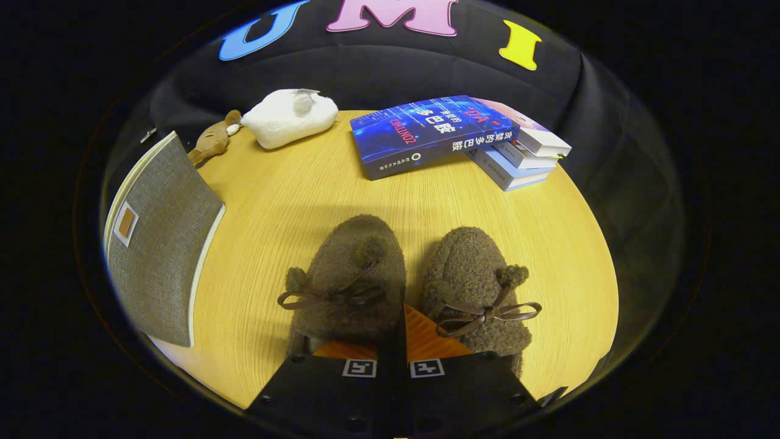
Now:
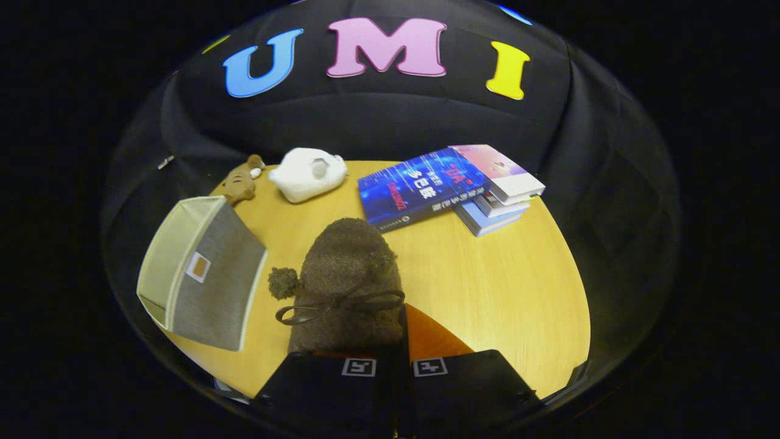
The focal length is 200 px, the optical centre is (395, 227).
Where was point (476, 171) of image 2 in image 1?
[501, 115]
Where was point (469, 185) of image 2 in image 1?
[496, 126]
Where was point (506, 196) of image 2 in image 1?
[538, 145]
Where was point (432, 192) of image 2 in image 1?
[451, 128]
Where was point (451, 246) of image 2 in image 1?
[476, 199]
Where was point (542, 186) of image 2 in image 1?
[569, 147]
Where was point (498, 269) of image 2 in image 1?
[536, 233]
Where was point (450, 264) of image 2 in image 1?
[479, 223]
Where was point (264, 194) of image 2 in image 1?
[237, 147]
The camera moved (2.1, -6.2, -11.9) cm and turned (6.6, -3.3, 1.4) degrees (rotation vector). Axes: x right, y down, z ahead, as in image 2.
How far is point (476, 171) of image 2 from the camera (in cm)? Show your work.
In image 1: (501, 115)
Lens distortion: too large to triangulate
Depth by eye ≈ 40.2 cm
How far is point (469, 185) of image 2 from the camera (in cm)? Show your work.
In image 1: (496, 126)
Lens distortion: too large to triangulate
Depth by eye ≈ 38.0 cm
